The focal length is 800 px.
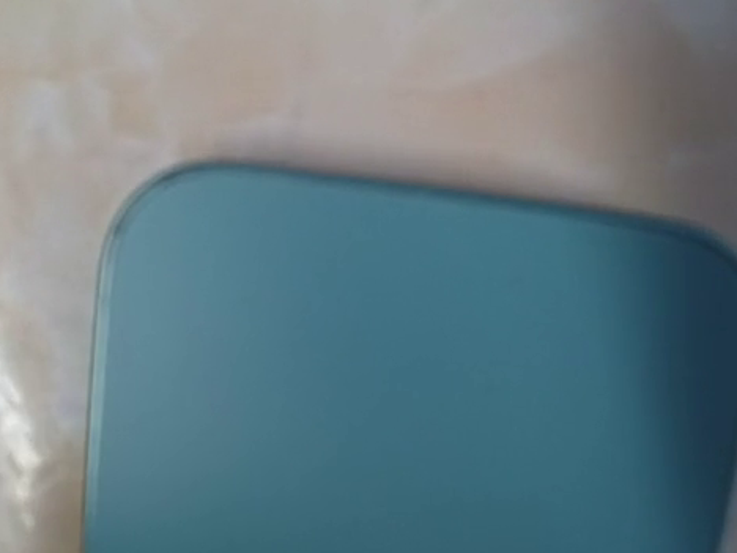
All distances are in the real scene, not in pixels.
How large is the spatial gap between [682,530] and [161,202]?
0.071 metres

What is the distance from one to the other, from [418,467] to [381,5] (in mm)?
51

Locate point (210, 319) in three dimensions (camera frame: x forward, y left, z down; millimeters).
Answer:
(85, 17, 5)

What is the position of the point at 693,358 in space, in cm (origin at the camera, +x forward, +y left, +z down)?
(8.8, -3.7, 0.9)

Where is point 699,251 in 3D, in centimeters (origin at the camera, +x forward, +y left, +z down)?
(8.7, -3.7, -0.3)

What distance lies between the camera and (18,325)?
85mm

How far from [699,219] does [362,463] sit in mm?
47

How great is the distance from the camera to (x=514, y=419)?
8.8 cm

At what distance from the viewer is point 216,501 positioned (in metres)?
0.087

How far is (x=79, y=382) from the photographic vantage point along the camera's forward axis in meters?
0.086

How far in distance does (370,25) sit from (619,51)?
0.028 metres

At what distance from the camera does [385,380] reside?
0.086m

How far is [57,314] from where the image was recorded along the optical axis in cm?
8.5

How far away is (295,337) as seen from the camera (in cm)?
8.5

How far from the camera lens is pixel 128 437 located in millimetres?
86

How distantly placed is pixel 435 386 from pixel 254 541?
0.089 ft

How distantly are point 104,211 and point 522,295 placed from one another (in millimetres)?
46

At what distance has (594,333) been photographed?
0.286 ft
